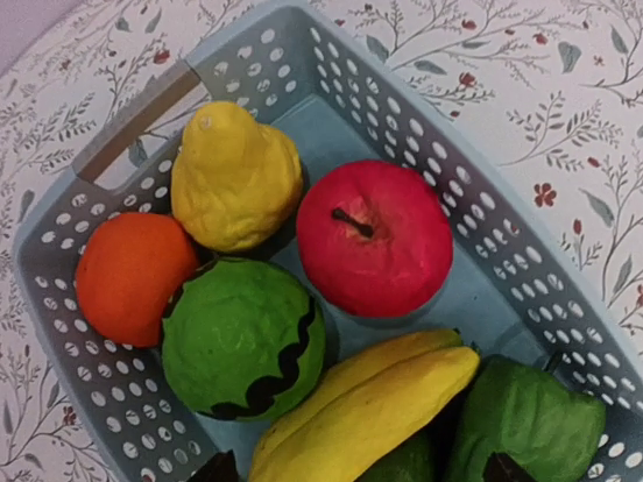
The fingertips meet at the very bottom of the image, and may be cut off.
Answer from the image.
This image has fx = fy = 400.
The arm's lateral step to align the jaws with the red apple at (372, 226) is 5 mm to the right.
In the eye-in-hand camera, the up/down gap between the gripper's aim and the red apple at (372, 226) is 34 mm up.
